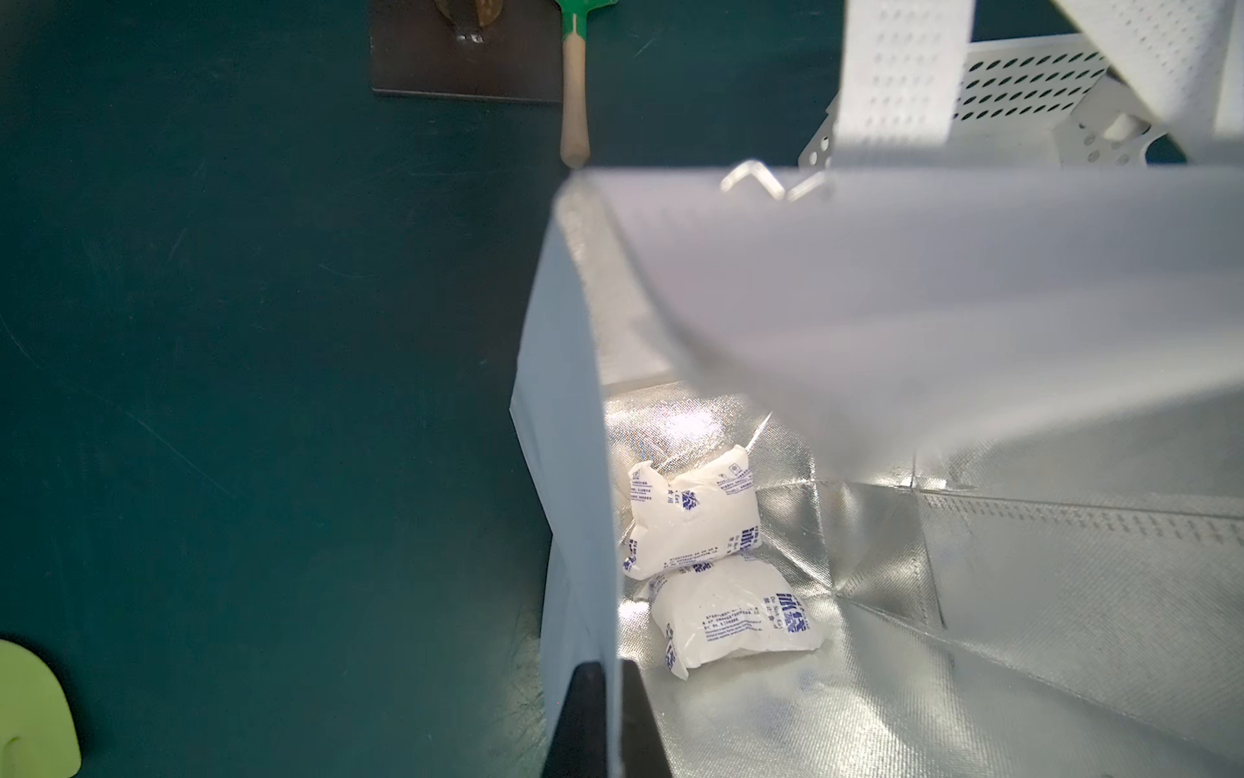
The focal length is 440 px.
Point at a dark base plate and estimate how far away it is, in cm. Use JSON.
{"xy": [507, 66], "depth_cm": 32.6}
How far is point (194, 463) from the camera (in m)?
0.279
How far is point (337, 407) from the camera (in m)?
0.294
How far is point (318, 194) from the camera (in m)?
0.303
